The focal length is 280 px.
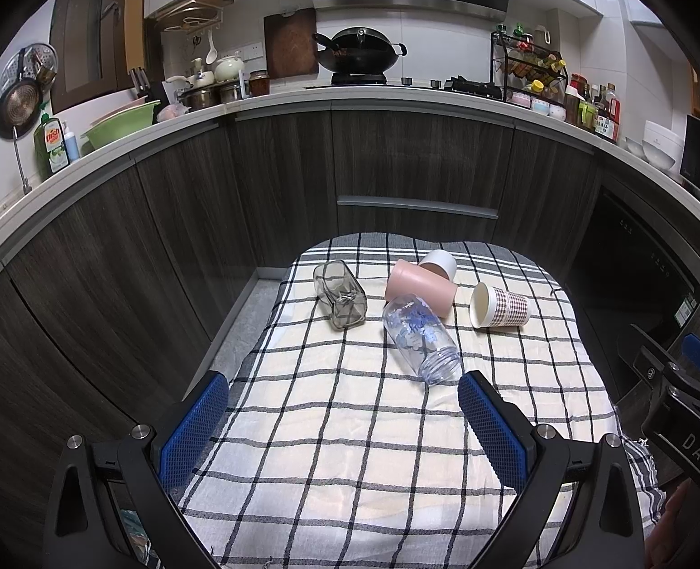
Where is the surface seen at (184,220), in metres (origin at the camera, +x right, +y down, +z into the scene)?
(-0.486, -0.192, 0.702)

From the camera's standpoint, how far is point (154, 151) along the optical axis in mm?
519

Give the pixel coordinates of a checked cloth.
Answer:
[346, 439]

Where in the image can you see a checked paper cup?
(501, 306)

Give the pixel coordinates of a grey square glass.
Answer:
(340, 295)

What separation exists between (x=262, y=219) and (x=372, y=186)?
46.3 cm

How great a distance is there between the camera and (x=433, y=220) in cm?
95.8

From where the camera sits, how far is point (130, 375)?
0.50m

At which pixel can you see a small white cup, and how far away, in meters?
(438, 264), 0.450 meters

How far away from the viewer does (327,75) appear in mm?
1101

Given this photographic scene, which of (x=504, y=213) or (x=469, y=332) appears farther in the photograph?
(x=504, y=213)

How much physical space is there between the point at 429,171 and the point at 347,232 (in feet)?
1.26

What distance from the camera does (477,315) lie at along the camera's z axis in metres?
0.43

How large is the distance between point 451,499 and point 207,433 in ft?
0.95

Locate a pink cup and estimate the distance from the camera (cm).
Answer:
[418, 285], 42.3 cm

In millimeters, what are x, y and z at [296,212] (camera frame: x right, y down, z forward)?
(-203, -276, 1029)

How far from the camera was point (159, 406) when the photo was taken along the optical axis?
0.60 m

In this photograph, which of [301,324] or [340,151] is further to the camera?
[340,151]

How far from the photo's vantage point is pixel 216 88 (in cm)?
102.3

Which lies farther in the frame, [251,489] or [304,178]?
[304,178]

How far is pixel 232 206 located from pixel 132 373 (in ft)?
2.29

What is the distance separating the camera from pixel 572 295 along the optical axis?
0.90 m
